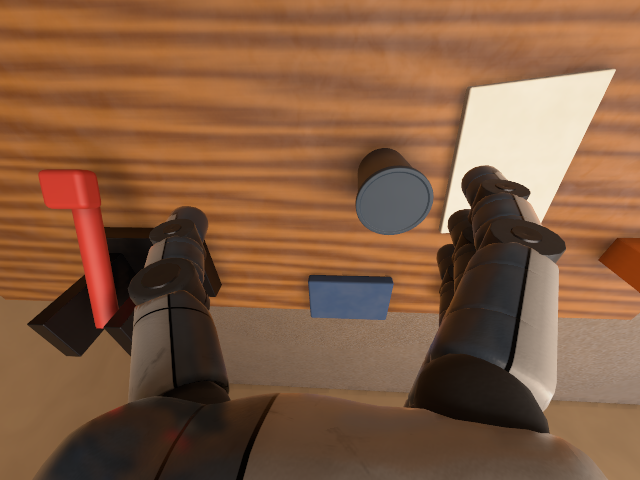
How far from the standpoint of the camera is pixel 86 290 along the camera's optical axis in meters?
0.457

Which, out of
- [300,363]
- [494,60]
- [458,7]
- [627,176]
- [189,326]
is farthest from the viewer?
[300,363]

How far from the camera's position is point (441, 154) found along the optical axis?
409 mm

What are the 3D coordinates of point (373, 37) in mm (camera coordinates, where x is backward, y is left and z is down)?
(-324, -71, -269)

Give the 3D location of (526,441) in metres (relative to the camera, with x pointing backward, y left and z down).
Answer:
(-0.030, -0.025, 0.024)

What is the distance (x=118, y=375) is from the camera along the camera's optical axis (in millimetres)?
2067

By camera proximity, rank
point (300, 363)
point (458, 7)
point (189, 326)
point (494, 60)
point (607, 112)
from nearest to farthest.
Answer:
point (189, 326) → point (458, 7) → point (494, 60) → point (607, 112) → point (300, 363)

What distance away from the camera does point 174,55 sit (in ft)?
1.144

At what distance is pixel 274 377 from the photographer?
8.467ft

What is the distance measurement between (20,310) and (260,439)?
224.9 centimetres

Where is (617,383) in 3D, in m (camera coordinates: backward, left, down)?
(-2.247, -2.737, 1.320)

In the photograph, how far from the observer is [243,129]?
40.3 cm

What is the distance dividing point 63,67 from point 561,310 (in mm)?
1118

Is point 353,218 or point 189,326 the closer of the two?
point 189,326

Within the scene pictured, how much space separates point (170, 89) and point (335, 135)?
26.3 cm

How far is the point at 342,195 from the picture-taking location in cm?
46.4

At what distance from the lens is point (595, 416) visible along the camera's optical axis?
7.866 feet

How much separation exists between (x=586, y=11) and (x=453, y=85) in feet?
0.507

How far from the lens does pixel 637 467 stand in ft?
6.886

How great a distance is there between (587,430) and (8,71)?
4127mm

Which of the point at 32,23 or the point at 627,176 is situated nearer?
the point at 32,23

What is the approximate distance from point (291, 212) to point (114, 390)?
2608 mm

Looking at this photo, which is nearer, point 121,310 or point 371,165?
point 371,165
